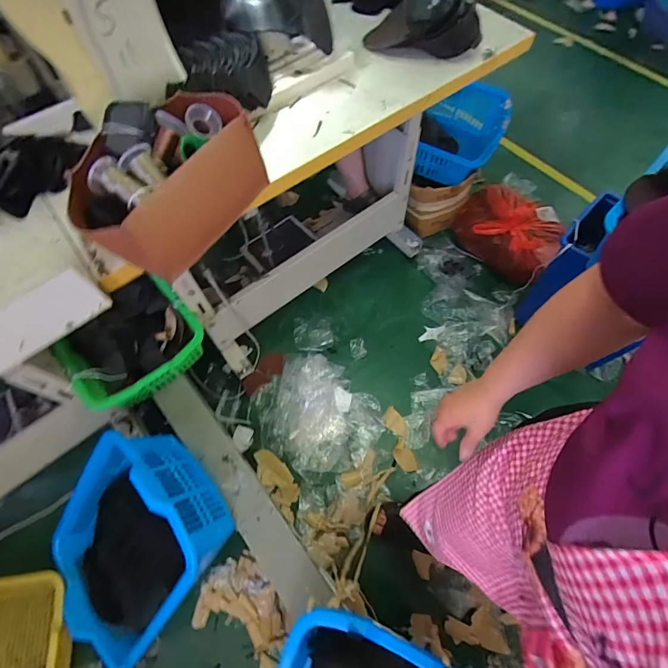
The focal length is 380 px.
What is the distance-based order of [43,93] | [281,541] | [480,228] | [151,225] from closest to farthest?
[151,225] → [281,541] → [480,228] → [43,93]

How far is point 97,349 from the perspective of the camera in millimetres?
1042

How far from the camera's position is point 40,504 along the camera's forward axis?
1.200 m

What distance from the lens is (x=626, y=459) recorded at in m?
0.215

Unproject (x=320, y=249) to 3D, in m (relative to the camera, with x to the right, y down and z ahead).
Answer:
(-0.043, -0.270, 1.224)

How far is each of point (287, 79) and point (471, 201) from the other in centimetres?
83.6

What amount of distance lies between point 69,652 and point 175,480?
0.528 meters

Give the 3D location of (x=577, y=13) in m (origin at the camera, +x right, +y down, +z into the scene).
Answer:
(1.262, -1.657, 1.991)

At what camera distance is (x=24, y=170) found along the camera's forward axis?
2.672 feet

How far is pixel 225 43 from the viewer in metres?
0.826

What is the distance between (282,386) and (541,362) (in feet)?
3.275

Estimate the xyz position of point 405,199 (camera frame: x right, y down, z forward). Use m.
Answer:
(0.245, -0.463, 1.325)

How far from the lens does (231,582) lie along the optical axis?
42.15 inches

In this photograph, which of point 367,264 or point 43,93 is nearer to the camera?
point 367,264

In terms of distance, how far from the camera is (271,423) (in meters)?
1.280

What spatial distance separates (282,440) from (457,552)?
28.62 inches

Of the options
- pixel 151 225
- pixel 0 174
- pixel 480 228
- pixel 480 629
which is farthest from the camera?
pixel 480 228

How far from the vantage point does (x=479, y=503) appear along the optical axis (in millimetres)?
564

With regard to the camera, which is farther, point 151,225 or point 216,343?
point 216,343

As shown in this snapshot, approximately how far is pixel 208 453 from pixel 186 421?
0.348 feet

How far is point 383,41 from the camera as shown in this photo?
94.0cm

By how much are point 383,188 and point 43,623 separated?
66.80 inches

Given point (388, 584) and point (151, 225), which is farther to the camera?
point (388, 584)
